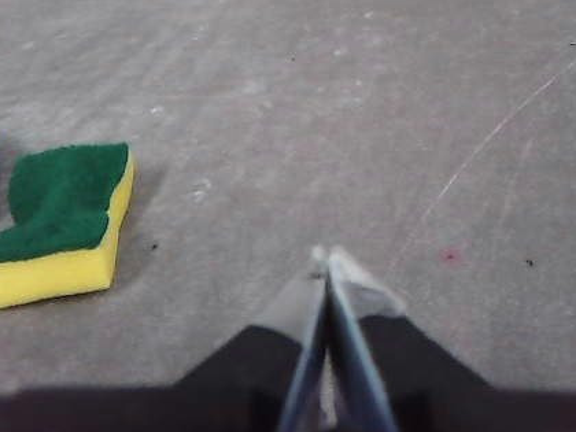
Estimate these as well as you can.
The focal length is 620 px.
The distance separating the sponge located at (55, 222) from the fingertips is twenty-three centimetres.
